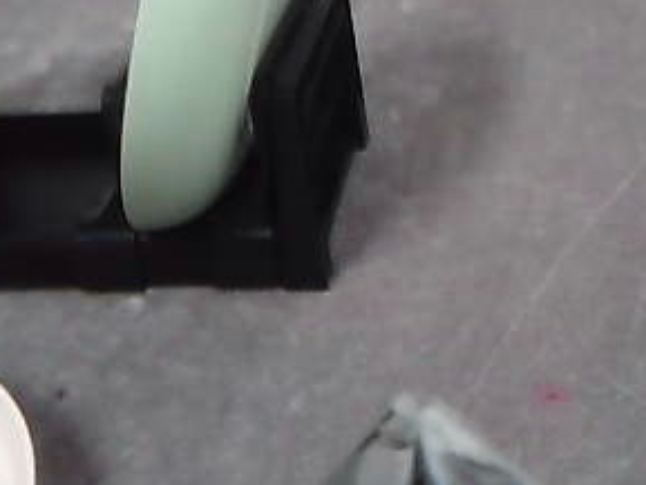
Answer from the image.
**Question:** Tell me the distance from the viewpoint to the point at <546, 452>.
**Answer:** around 11.3 inches

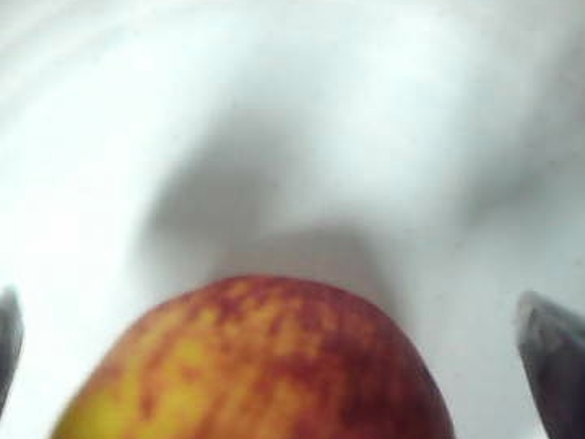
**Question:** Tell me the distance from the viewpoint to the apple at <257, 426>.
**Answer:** around 3.9 inches

